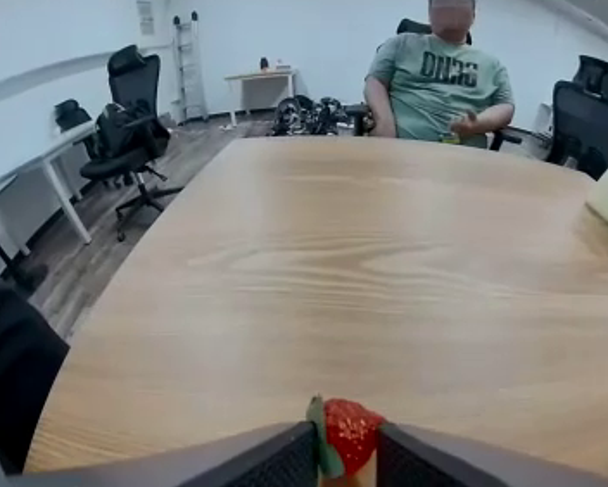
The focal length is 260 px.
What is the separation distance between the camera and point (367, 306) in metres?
0.168

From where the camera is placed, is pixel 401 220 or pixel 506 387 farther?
pixel 401 220

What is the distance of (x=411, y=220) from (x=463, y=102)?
0.911 m

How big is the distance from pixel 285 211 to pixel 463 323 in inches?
7.76

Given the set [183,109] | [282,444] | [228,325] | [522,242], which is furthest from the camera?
[183,109]

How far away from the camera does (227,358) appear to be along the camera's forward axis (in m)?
0.147

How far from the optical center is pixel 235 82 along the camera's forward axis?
4047 millimetres

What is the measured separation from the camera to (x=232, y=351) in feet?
0.493

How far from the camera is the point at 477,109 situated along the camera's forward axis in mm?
827

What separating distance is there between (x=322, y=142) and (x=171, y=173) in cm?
259.7

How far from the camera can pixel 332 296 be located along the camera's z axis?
0.585 ft

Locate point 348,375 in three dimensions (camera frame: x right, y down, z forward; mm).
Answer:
(23, 73, 130)

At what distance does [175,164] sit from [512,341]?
321.4 cm

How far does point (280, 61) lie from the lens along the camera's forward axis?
4.040 m

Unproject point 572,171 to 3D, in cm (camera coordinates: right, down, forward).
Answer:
(58.1, -19.9, 40.6)

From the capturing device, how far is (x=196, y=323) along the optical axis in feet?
0.558

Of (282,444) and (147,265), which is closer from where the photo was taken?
(282,444)

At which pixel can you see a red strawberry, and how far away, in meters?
[351, 432], 0.090 meters
